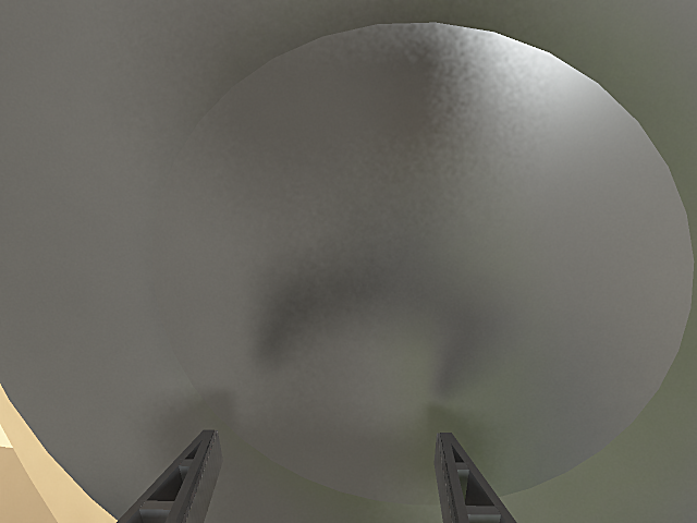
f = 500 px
In this image, the depth of the plate at column 356, row 251 is roughly 129 mm.
The depth of the spot at column 539, row 397 is 138 mm.
The distance from the camera to the spot at column 48, row 143 comes out to 122 mm.
The camera sees the spot at column 513, row 470 at a depth of 149 mm.
Comparing the spot at column 123, row 473 and the spot at column 530, row 113, the smaller distance from the camera belongs to the spot at column 530, row 113.
In this image, the depth of the spot at column 37, row 117 is roughly 119 mm.
The distance separating the spot at column 539, row 397 and the plate at column 356, row 251 is roughly 65 mm.
The distance from the camera to the spot at column 614, row 379 comes out to 132 mm.
